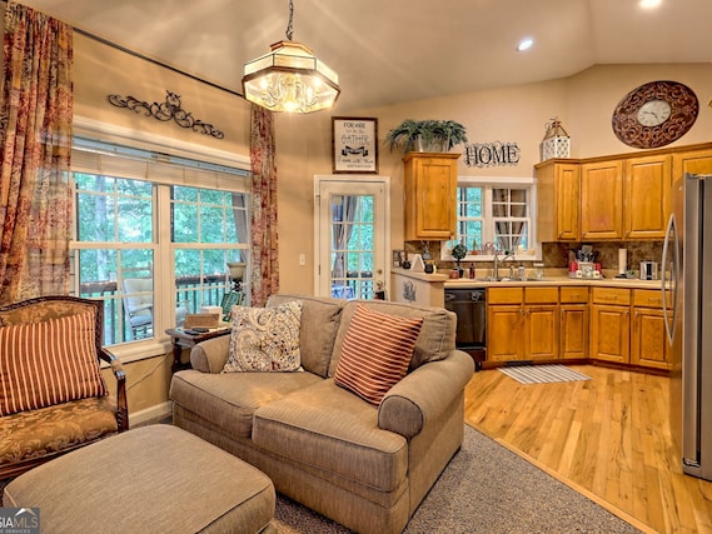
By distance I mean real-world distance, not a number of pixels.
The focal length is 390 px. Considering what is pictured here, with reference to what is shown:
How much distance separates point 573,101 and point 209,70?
4202 mm

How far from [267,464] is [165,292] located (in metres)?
1.86

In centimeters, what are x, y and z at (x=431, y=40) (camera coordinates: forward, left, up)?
(348, -67, 203)

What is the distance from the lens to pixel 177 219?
3334 mm

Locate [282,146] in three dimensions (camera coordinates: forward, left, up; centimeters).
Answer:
(412, 78, 127)

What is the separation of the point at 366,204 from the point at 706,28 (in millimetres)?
3637

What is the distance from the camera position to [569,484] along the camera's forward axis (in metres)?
2.10

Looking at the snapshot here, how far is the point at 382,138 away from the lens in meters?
4.63

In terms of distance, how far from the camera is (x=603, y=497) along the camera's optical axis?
6.58 ft

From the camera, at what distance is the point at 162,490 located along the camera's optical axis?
130 cm

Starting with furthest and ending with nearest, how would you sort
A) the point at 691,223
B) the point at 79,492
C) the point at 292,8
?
the point at 292,8, the point at 691,223, the point at 79,492

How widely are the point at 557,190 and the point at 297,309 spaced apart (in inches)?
140

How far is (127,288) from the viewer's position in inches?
119

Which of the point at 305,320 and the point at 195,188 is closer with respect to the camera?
the point at 305,320

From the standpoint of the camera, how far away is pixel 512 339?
424 centimetres

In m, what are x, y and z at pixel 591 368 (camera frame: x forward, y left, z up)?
(4.26, -2.59, -1.11)

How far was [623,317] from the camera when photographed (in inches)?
162

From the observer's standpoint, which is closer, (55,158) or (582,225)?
(55,158)

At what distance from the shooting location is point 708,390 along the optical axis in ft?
6.88

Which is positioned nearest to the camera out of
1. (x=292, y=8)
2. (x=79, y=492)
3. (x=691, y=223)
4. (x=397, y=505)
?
(x=79, y=492)

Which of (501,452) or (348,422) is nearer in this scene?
(348,422)

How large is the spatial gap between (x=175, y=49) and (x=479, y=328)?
3.77m

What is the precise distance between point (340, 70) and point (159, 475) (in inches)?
137
